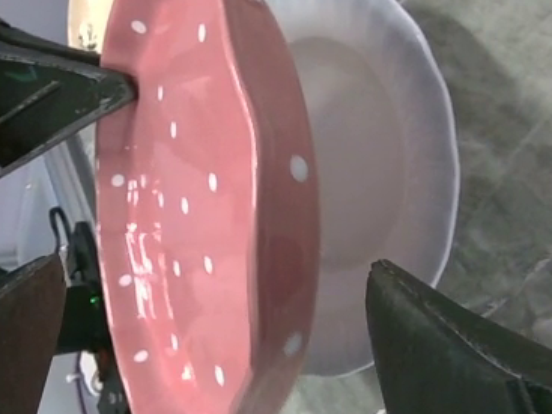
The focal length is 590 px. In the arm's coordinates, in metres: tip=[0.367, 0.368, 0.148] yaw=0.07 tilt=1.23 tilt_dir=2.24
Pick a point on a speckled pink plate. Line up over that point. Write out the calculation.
Speckled pink plate: at (206, 164)
Where the gripper would land: (517, 249)
Offset right in the picture ≈ -0.043 m
Offset up in the picture ≈ 0.029 m
Picture right, in the arm's axes = (cos(yaw), sin(yaw)) = (cos(0.07), sin(0.07)) = (0.998, 0.070)
Picture up, in the arm's axes = (-sin(yaw), cos(yaw)) = (-0.070, 0.998)
Move = offset right × picture right + offset up × picture up = -0.043 × (0.998, 0.070) + 0.029 × (-0.070, 0.998) = (-0.045, 0.026) m
Target = tip + move = (0.367, 0.368) + (-0.045, 0.026) = (0.322, 0.394) m
Distance to move = √((-0.045)² + 0.026²) = 0.052 m
Lined up before the move (within 0.02 m)? 0.052 ≥ 0.02, so no
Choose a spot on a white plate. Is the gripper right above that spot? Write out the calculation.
White plate: at (373, 85)
Where the gripper would land: (517, 249)
Offset right in the picture ≈ -0.055 m
Offset up in the picture ≈ 0.068 m
Picture right, in the arm's axes = (cos(yaw), sin(yaw)) = (cos(0.07), sin(0.07)) = (0.998, 0.070)
Picture up, in the arm's axes = (-sin(yaw), cos(yaw)) = (-0.070, 0.998)
Move = offset right × picture right + offset up × picture up = -0.055 × (0.998, 0.070) + 0.068 × (-0.070, 0.998) = (-0.060, 0.064) m
Target = tip + move = (0.367, 0.368) + (-0.060, 0.064) = (0.307, 0.432) m
Distance to move = √((-0.060)² + 0.064²) = 0.088 m
Lined up (within 0.02 m)? 0.088 ≥ 0.02, so no
